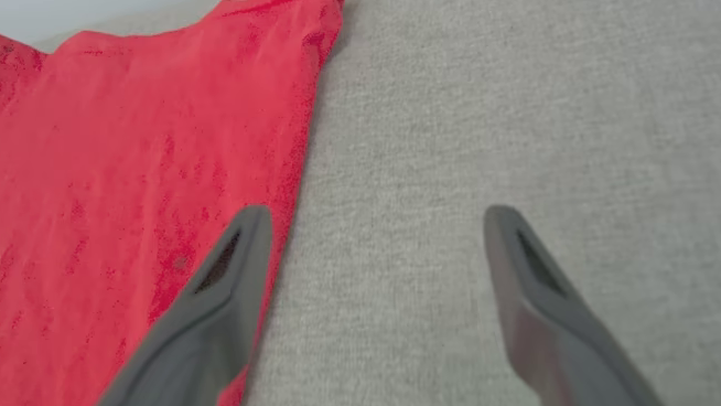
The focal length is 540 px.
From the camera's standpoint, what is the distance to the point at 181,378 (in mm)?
73

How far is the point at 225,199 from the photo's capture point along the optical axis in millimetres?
230

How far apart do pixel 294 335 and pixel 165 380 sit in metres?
0.12

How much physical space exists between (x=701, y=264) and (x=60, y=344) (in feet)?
0.77

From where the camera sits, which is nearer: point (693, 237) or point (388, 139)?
point (693, 237)

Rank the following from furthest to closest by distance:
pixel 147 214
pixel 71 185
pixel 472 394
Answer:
pixel 71 185 → pixel 147 214 → pixel 472 394

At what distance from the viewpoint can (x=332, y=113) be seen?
241 mm

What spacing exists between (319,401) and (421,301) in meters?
0.05

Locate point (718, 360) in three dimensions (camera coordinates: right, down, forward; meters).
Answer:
(0.098, 0.043, 0.145)

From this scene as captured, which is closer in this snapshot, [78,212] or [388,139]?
[388,139]

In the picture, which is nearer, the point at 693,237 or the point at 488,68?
the point at 693,237

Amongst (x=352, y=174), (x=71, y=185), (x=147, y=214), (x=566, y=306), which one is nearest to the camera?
(x=566, y=306)

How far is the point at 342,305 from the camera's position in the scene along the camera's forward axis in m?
0.19

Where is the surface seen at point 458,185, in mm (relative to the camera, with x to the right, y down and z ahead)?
(36, -7, 198)

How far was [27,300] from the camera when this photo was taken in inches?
9.39

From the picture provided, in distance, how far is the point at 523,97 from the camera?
0.697 feet

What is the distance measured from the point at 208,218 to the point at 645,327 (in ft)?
0.54

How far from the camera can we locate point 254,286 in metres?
0.09

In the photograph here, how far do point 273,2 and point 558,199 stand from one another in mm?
184

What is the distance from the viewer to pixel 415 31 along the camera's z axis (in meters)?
0.26

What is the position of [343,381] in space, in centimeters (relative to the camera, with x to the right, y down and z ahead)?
(-0.5, 5.7, 17.3)

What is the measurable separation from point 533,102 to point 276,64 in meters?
0.12

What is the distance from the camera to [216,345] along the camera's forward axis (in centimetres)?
8.2
